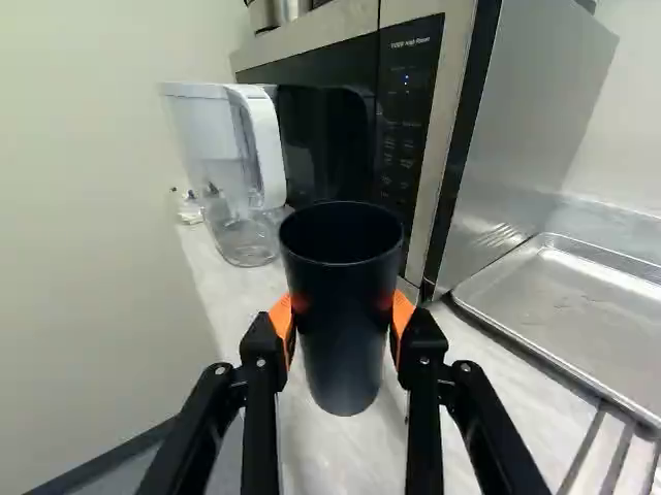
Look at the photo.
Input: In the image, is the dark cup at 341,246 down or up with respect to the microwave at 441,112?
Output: Down.
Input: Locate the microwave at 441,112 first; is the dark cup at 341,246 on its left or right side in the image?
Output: Left.
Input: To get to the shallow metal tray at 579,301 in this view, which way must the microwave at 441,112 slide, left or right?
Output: Right.
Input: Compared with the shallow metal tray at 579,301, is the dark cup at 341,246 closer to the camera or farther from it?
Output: Closer.
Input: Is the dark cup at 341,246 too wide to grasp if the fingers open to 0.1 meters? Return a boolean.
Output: False
